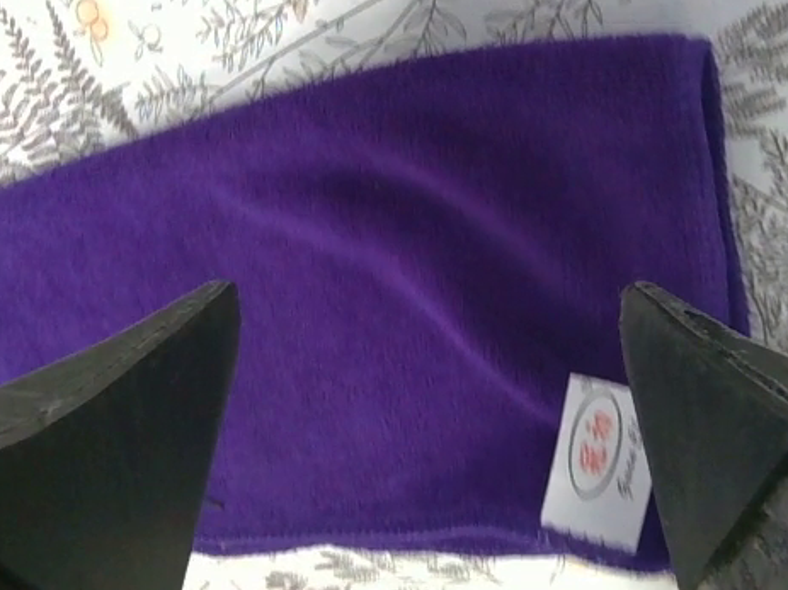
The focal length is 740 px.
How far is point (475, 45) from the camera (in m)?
0.184
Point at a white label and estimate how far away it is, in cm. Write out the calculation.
Pixel: (598, 488)
Edges: (587, 540), (620, 386)
Apparent size = sqrt((620 - 587)**2 + (540 - 386)**2) = 157 px
Actual size ~ 3.6 cm
Depth = focal length * actual size / apparent size = 740 * 3.6 / 157 = 17.0 cm
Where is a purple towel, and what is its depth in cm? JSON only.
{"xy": [433, 201], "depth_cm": 19.1}
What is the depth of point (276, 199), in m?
0.212
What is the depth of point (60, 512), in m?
0.080
